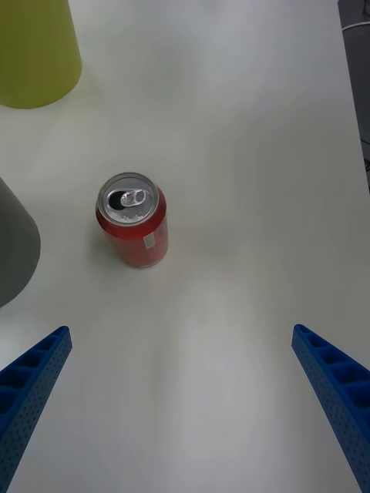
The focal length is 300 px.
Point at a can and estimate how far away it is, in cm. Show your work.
Location: (132, 220)
Opposite edges: (98, 222), (165, 218)
Size in pixels = √((165 − 98)² + (222 − 218)²) = 67 px
Physical size ≈ 6.1 cm
Depth = focal length × physical size / size in pixels = 300 × 6.1 / 67 = 27.3 cm
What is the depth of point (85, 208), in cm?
40.5
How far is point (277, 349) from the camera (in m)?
0.35
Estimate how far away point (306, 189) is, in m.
0.42
